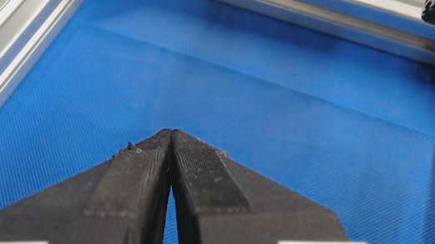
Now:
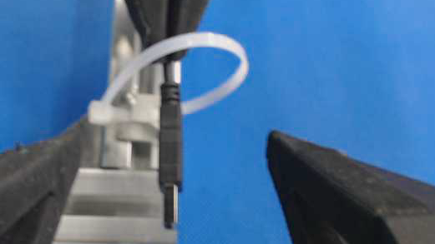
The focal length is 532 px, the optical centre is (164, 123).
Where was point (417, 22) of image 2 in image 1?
out of view
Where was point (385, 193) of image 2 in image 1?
on the gripper
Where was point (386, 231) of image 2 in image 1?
on the gripper
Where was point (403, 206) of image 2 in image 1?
on the gripper
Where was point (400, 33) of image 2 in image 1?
out of view
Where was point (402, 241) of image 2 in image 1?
on the gripper
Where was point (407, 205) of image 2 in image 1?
on the gripper
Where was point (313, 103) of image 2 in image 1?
out of view
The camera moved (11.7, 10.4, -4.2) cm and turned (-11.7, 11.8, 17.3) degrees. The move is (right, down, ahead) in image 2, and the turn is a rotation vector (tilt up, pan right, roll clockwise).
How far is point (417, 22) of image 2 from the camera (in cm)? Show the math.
Same point in image 1: out of view, so can't triangulate
Depth by eye: about 27.9 cm
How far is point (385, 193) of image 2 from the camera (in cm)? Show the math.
Same point in image 1: it moves with the camera, so can't triangulate
Depth by eye: about 9.6 cm
